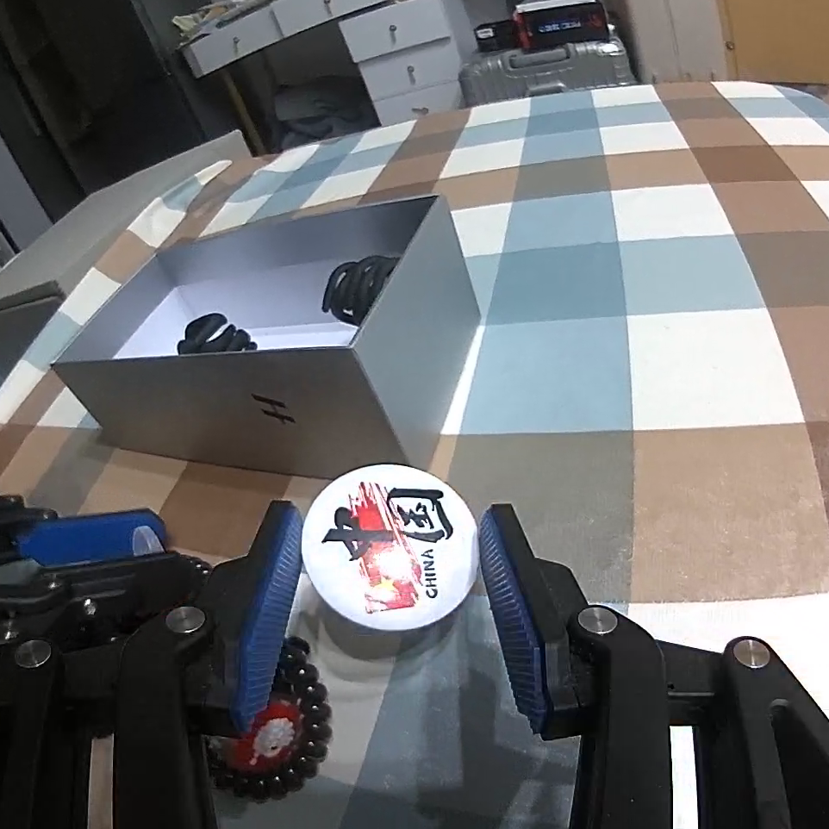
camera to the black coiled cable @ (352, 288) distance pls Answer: approximately 0.202 metres
